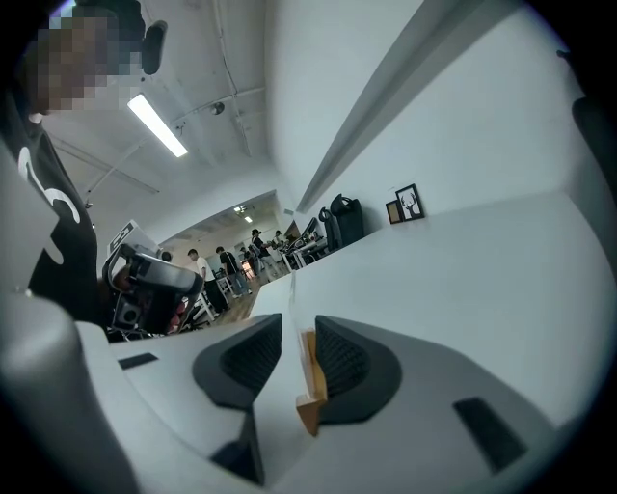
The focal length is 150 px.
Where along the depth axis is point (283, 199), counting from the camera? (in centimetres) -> 318 centimetres
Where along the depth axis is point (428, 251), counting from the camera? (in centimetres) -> 35 centimetres
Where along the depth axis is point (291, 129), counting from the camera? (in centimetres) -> 146 centimetres
